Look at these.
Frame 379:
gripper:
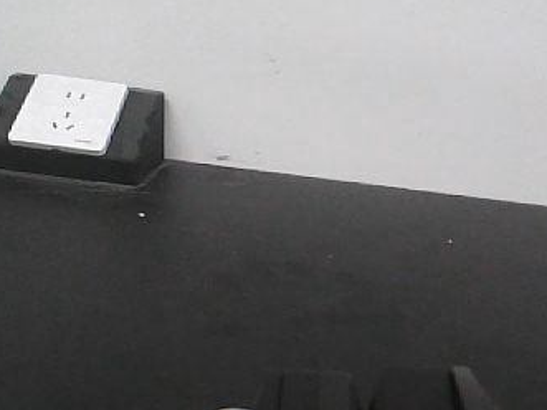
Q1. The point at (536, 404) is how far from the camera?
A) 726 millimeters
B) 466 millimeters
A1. B)

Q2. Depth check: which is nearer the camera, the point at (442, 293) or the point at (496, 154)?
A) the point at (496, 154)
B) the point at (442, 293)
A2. B)

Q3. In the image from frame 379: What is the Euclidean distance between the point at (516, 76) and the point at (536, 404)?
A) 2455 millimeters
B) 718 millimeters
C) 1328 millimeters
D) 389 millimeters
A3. D)

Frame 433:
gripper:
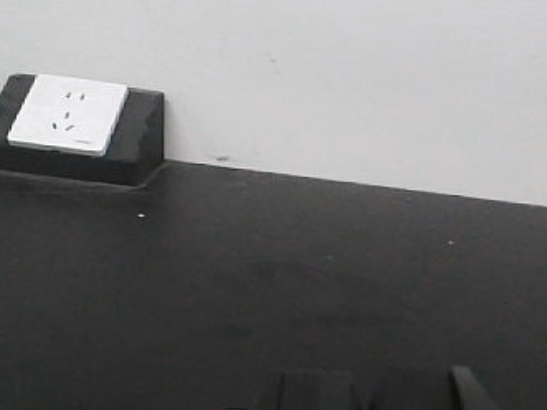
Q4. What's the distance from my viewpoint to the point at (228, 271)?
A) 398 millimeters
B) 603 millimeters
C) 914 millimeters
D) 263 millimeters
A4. B)

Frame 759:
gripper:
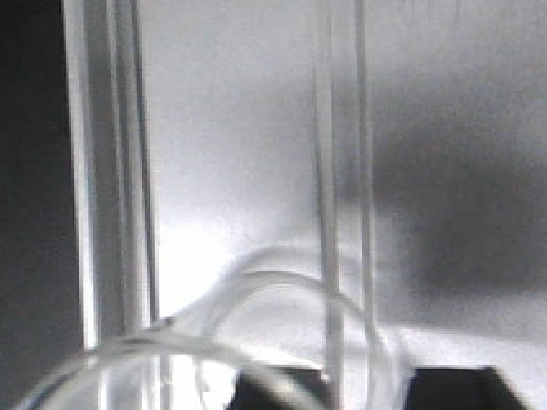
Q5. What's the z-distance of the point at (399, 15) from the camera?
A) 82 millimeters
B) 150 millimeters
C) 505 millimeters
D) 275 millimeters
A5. B)

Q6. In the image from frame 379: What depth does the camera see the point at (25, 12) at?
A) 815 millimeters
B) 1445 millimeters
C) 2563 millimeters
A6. A)

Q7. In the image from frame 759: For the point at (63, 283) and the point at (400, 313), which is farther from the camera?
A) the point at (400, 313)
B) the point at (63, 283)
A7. B)

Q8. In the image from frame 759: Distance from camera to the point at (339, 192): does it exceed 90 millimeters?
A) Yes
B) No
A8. A)

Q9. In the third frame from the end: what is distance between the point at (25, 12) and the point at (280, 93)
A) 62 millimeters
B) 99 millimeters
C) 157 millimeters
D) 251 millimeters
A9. D)

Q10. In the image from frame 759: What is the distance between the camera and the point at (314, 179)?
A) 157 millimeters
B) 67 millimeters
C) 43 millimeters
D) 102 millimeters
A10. A)

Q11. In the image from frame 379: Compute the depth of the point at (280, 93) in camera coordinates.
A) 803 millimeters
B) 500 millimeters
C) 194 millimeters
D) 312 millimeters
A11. A)

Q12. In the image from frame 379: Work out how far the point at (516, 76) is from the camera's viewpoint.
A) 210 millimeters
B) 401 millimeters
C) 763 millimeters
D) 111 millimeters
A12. C)

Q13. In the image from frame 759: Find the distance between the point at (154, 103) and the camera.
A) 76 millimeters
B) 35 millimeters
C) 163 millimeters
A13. C)

